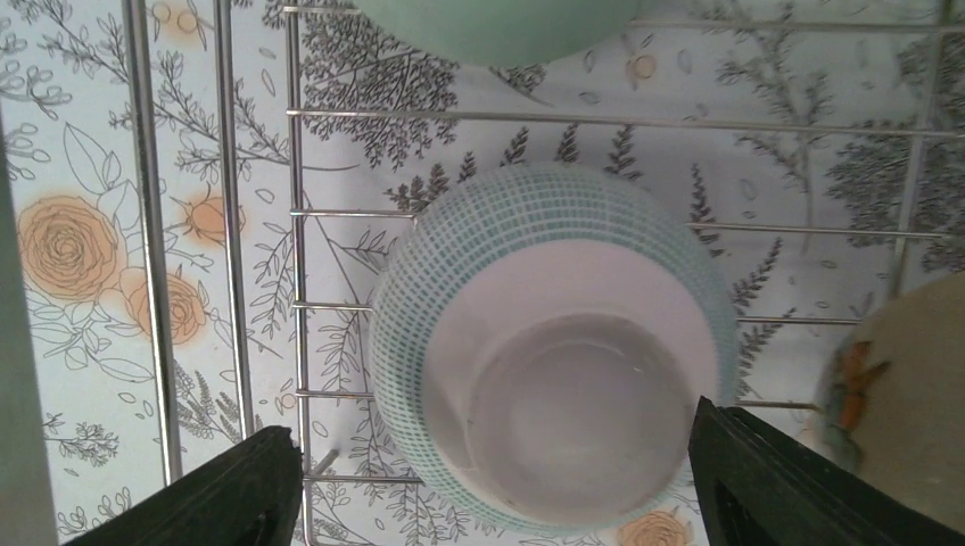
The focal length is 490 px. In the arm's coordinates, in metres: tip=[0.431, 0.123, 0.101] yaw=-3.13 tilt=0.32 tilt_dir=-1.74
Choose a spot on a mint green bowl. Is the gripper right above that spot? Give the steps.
Mint green bowl: pixel (527, 205)
Going straight down, the gripper lands at: (492, 431)
Error right in the image ≈ 0.010 m
Error up in the image ≈ 0.048 m
Image right, in the arm's axes = (cos(yaw), sin(yaw)) = (cos(-3.13), sin(-3.13)) = (-1.000, -0.012)
Image up, in the arm's axes = (-sin(yaw), cos(yaw)) = (0.012, -1.000)
Move = error right × image right + error up × image up = 0.010 × (-1.000, -0.012) + 0.048 × (0.012, -1.000) = (-0.009, -0.048) m
Goal = tip + move = (0.431, 0.123) + (-0.009, -0.048) = (0.422, 0.075) m
Length of the move = √((-0.009)² + (-0.048)²) = 0.049 m
Lined up (within 0.02 m)? 0.049 ≥ 0.02, so no
